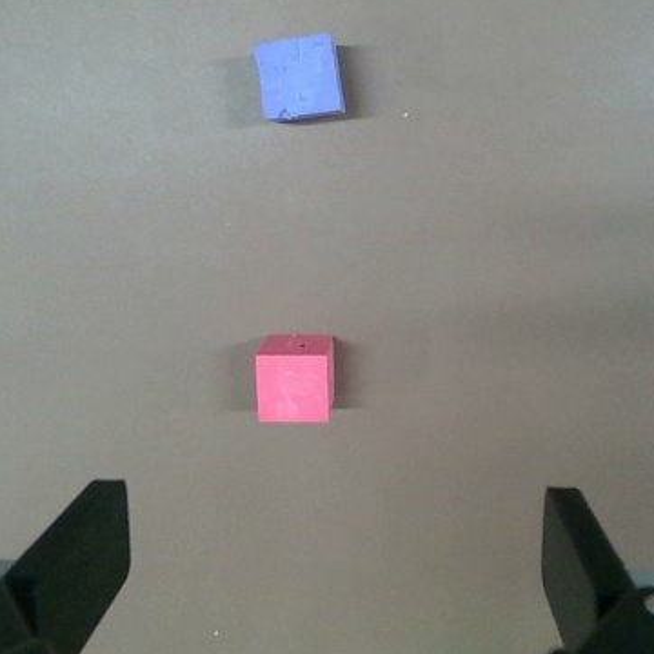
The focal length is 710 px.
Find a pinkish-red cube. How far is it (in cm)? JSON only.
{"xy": [293, 362], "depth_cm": 59.4}
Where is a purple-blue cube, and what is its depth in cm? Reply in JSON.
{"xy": [300, 84], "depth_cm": 54.5}
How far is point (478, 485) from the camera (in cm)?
66.2
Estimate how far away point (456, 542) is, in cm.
67.2
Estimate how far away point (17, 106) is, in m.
0.606
